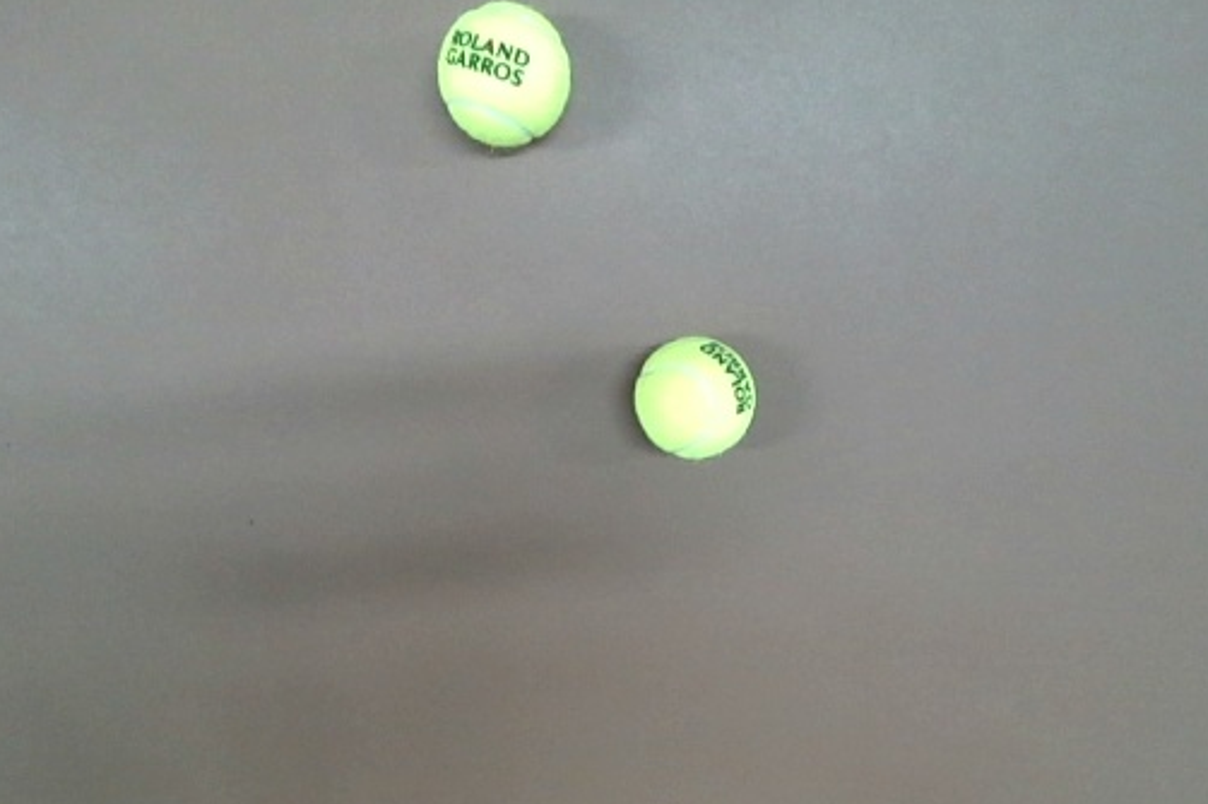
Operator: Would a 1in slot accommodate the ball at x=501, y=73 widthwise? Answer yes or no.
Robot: No
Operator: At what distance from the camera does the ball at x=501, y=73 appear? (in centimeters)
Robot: 45.1
